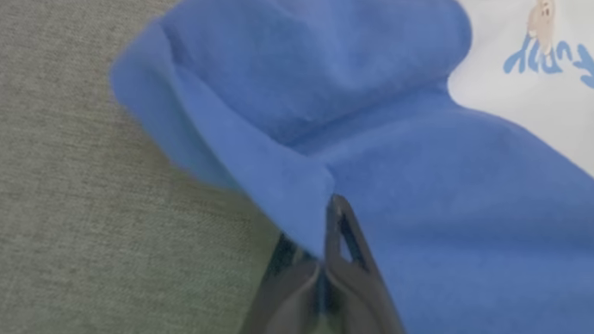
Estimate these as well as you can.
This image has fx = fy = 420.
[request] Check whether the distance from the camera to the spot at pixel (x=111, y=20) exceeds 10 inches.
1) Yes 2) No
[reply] 2
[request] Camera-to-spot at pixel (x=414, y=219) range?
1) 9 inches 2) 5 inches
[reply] 2
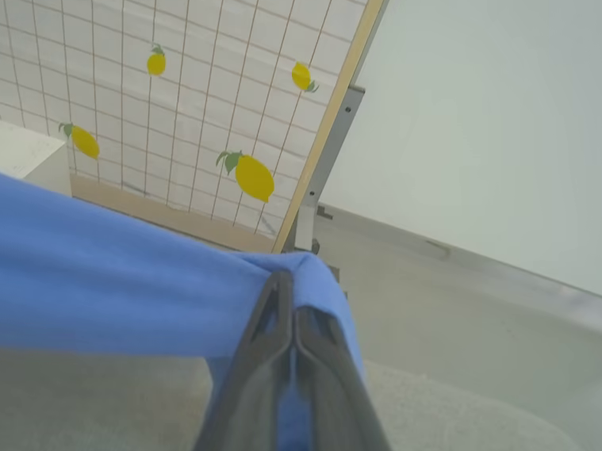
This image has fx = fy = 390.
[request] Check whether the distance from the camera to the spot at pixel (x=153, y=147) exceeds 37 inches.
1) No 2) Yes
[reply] 1
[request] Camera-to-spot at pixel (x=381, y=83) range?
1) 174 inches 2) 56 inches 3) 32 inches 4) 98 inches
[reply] 3
